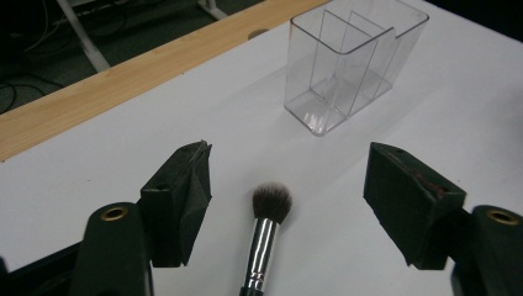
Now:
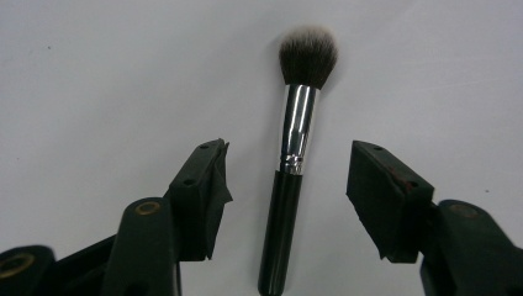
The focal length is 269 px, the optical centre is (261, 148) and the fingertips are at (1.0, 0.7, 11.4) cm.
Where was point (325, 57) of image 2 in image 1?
[282, 201]
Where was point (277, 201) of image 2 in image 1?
out of view
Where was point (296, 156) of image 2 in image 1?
[259, 273]
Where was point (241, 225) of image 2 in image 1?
out of view
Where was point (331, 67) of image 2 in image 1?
[287, 208]
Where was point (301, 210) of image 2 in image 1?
out of view
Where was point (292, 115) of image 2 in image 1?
[258, 240]
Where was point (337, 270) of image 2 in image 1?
out of view
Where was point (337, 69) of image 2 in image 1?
[293, 213]
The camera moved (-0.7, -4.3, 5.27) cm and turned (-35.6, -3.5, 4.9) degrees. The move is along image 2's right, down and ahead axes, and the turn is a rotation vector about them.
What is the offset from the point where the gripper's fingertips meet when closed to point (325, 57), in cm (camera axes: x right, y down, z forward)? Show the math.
Same point in image 1: (282, 201)
Lens distortion: small
Without the rotation = (282, 201) rotated by (35.6, 3.5, -4.9) degrees = (299, 22)
Parallax in y = 22 − 57 = -35 px
Pixels from centre = 22 − 148 = -126 px
Depth = (focal length × move down − pixels from centre × move ahead) / parallax = (269 × (-4.3) − (-126) × 5.27) / (-35) = (-1156.7 − (-664.02)) / (-35) = -492.68 / (-35) = 14.1 cm
Right of the camera = (x − centre x) × depth / focal length = (325 − 261) × 14.1 / 269 = 3.4 cm
Down from the camera = (y − centre y) × depth / focal length = (57 − 148) × 14.1 / 269 = -4.8 cm
From the fingertips = (right, down, depth) − fingertips = (3.4, -4.8, 14.1) − (1.0, 0.7, 11.4) = (2.4, -5.5, 2.7) cm
Would the fingertips close on that exact spot? no
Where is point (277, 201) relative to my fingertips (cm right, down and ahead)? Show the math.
Same point in image 1: out of view, so can't triangulate
Depth ≈ 15.7 cm
Right of the camera = (x − centre x) × depth / focal length = (277 − 261) × 15.7 / 269 = 0.9 cm
Down from the camera = (y − centre y) × depth / focal length = (201 − 148) × 15.7 / 269 = 3.1 cm
From the fingertips = (right, down, depth) − fingertips = (0.9, 3.1, 15.7) − (1.0, 0.7, 11.4) = (-0.1, 2.4, 4.3) cm
Would the fingertips close on that exact spot? no
